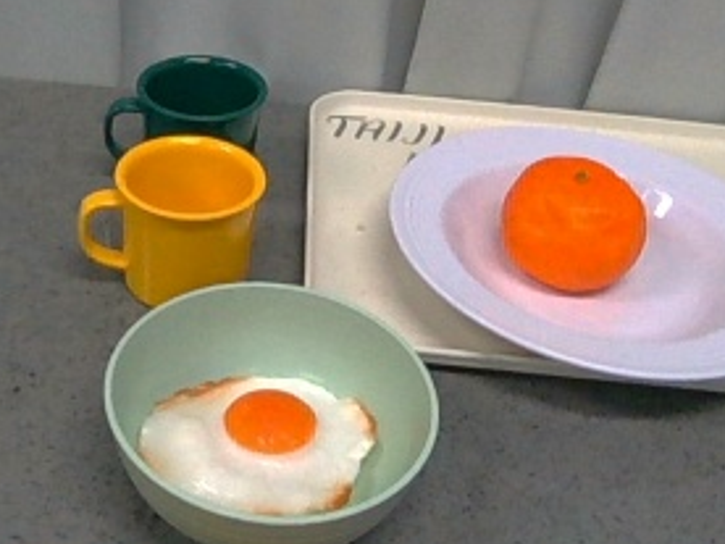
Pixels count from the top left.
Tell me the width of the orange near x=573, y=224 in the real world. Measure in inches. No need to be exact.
3 inches

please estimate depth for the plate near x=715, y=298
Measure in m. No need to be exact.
0.58 meters

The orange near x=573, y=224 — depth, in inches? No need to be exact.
21 inches

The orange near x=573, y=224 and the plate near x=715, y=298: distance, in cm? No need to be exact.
11 centimeters

